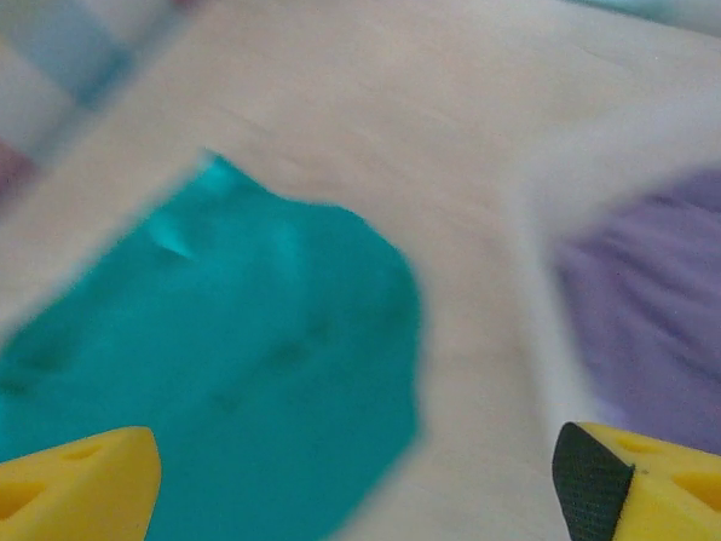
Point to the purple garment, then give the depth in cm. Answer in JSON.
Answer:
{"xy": [669, 294], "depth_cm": 28.2}

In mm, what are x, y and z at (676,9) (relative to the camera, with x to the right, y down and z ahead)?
(233, -192, 353)

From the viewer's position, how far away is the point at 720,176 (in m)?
0.301

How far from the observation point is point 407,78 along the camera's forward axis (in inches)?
16.20

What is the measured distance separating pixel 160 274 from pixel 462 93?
292 millimetres

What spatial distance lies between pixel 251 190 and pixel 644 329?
306mm

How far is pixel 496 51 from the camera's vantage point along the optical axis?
0.394 metres

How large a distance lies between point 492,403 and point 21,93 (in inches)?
22.73

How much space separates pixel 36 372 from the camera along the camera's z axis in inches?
15.23

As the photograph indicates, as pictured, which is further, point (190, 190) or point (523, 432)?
point (190, 190)

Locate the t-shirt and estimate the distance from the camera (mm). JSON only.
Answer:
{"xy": [235, 367], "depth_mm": 332}

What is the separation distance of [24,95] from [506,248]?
53.9 cm

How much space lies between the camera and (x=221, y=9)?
1.768ft

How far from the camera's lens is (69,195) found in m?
0.485

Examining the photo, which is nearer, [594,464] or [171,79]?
[594,464]

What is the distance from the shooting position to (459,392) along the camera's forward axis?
294mm

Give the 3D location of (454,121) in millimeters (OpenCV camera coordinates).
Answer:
(74, -118, 378)

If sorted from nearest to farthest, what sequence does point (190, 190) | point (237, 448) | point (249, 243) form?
point (237, 448), point (249, 243), point (190, 190)

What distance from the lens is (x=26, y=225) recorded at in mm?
486
